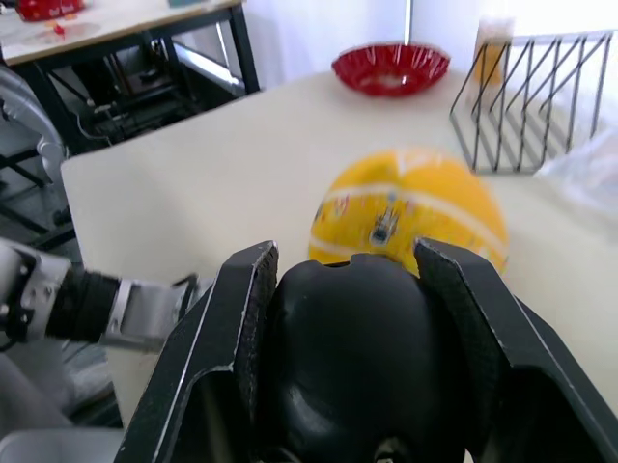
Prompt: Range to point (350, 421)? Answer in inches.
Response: Roughly 2.4 inches from the viewpoint.

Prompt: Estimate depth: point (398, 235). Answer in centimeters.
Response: 29.4 centimeters from the camera.

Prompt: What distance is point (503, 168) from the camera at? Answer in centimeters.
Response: Point (503, 168) sits about 53.1 centimeters away.

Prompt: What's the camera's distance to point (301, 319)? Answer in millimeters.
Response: Maybe 71 millimeters.

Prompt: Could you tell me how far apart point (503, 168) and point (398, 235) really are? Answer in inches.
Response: They're about 12.9 inches apart.

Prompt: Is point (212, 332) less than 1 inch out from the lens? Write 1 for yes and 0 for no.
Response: 0

